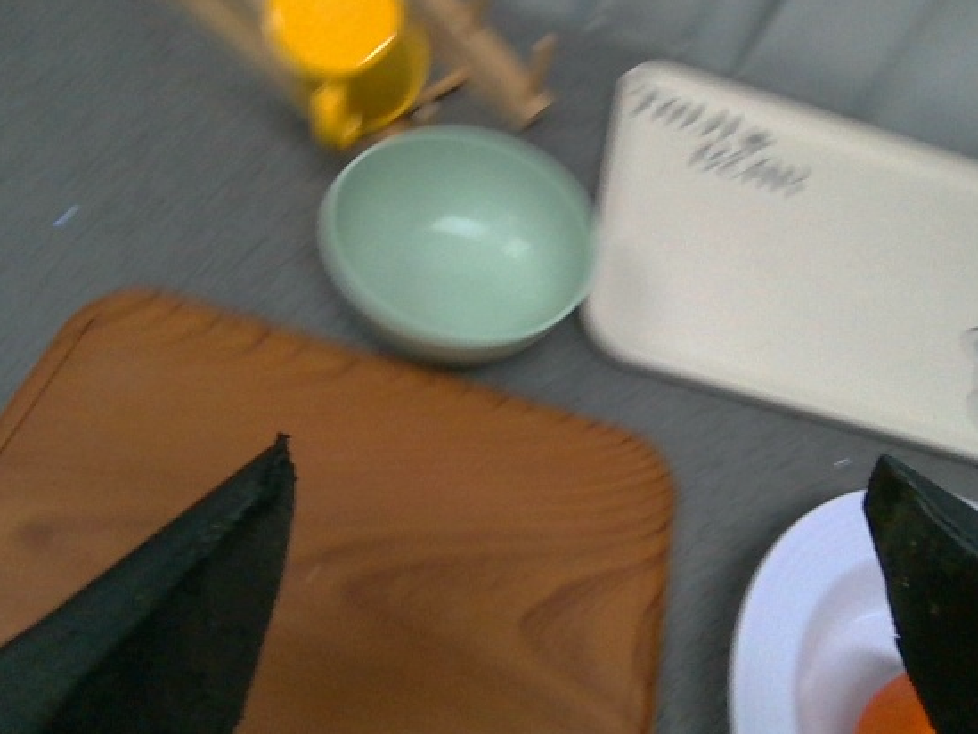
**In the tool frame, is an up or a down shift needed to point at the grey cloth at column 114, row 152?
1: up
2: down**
2

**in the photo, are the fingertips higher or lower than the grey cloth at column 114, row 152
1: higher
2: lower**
2

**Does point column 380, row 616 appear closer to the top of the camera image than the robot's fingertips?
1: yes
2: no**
2

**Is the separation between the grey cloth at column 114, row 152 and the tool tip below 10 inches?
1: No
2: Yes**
1

